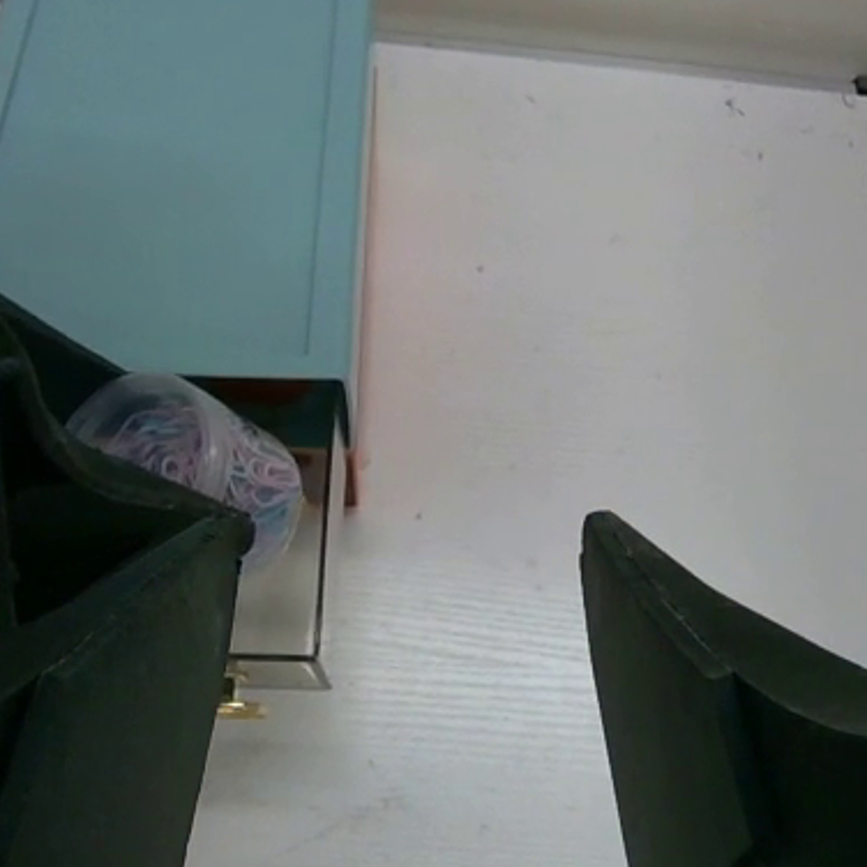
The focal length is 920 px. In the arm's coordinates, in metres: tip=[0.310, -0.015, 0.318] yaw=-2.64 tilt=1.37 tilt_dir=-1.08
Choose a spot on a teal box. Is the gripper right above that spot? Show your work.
Teal box: pixel (155, 190)
Going straight down, the gripper lands at: (400, 772)
Gap right in the picture ≈ -0.100 m
Gap up in the picture ≈ 0.198 m
Picture right, in the arm's axes = (cos(yaw), sin(yaw)) = (cos(-2.64), sin(-2.64)) = (-0.877, -0.481)
Picture up, in the arm's axes = (-sin(yaw), cos(yaw)) = (0.481, -0.877)
Move = gap right * picture right + gap up * picture up = -0.100 * (-0.877, -0.481) + 0.198 * (0.481, -0.877) = (0.183, -0.126) m
Target = tip + move = (0.310, -0.015) + (0.183, -0.126) = (0.493, -0.141) m
Distance to move = sqrt(0.183^2 + (-0.126)^2) = 0.222 m
Lined up (within 0.02 m)? 0.222 >= 0.02, so no
